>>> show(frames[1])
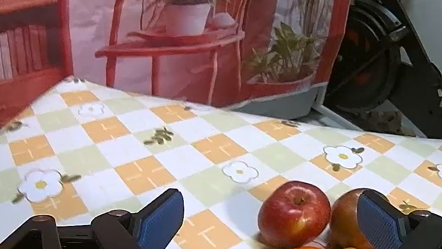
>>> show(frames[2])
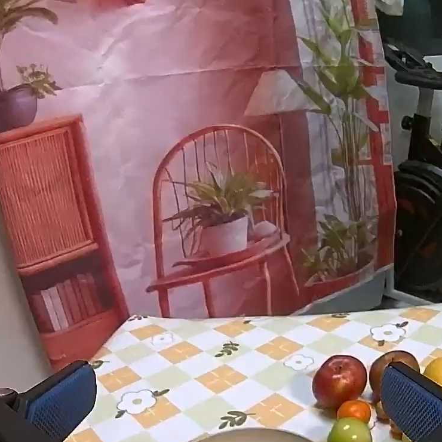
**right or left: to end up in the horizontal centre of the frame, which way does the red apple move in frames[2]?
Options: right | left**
left

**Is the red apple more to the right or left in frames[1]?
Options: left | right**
right

